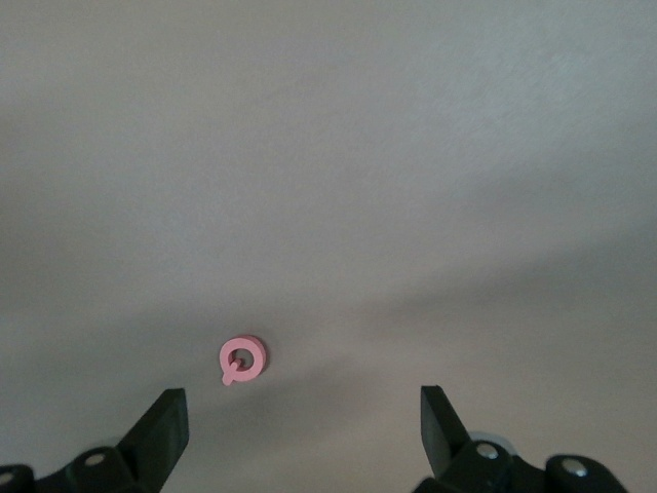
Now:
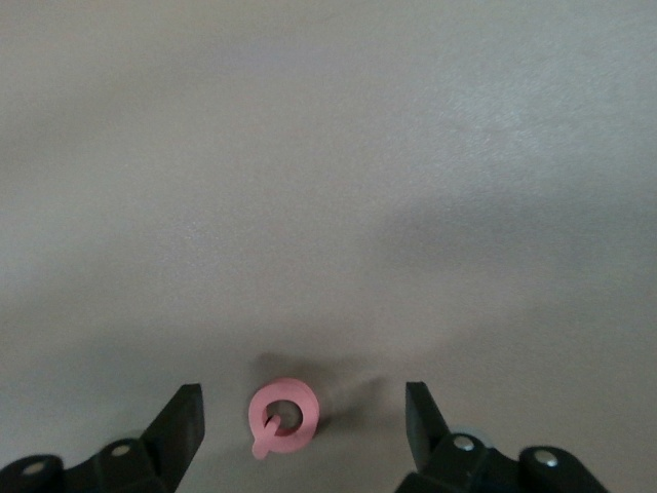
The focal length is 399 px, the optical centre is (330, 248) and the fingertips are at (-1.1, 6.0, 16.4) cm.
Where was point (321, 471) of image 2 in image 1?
[267, 394]
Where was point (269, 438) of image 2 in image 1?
[233, 372]
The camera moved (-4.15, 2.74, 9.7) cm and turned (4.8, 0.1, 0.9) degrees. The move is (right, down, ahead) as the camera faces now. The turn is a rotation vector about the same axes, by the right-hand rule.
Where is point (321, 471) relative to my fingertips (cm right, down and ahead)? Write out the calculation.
In image 1: (267, 394)
Lens distortion: small
Without the rotation = (267, 394) rotated by (-4.8, -0.1, -0.9) degrees = (267, 434)
Shift in x = 267 - 321 = -54 px
Pixels from centre = 267 - 330 = -63 px
Depth = (focal length × move right - pixels from centre × move ahead) / shift = (399 × (-4.15) - (-63) × 9.7) / (-54) = (-1655.85 - (-611.1)) / (-54) = -1044.75 / (-54) = 19.3 cm
Right of the camera ≈ -0.4 cm
Down from the camera ≈ 10.9 cm
Offset = (right, down, depth) - fingertips = (-0.4, 10.9, 19.3) - (-1.1, 6.0, 16.4) = (0.7, 4.9, 2.9) cm
Between the fingers? no
